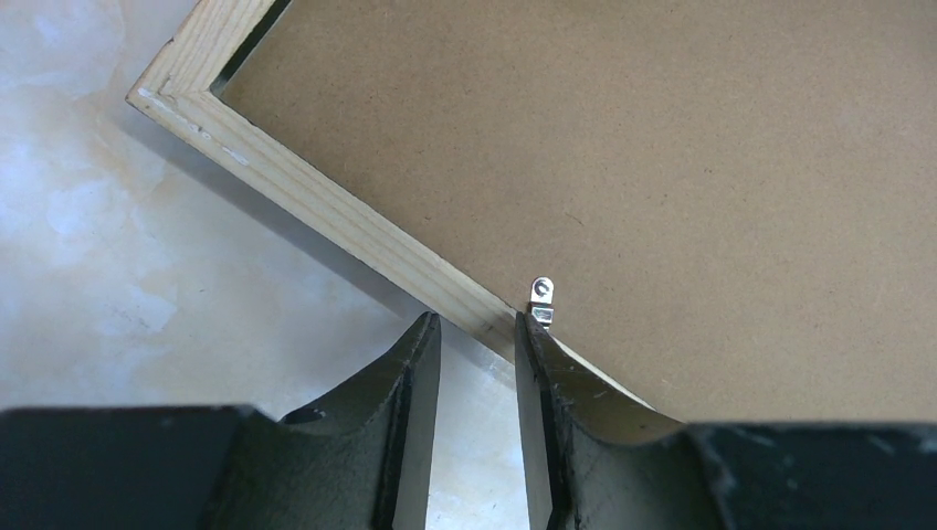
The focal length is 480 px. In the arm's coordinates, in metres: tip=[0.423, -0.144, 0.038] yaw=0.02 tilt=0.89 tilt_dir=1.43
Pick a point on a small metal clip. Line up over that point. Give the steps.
Small metal clip: at (541, 289)
Spot straight below the gripper: (476, 327)
Gap right in the picture: about 0.025 m
Gap up in the picture: about 0.011 m
Picture right, in the arm's axes = (cos(yaw), sin(yaw)) = (cos(0.02), sin(0.02)) = (1.000, 0.020)
Picture up, in the arm's axes = (-sin(yaw), cos(yaw)) = (-0.020, 1.000)
Move = gap right * picture right + gap up * picture up = 0.025 * (1.000, 0.020) + 0.011 * (-0.020, 1.000) = (0.025, 0.011) m
Goal = tip + move = (0.423, -0.144) + (0.025, 0.011) = (0.448, -0.133) m
Distance to move = sqrt(0.025^2 + 0.011^2) = 0.027 m
Lined up before the move (within 0.02 m)? 0.027 >= 0.02, so no
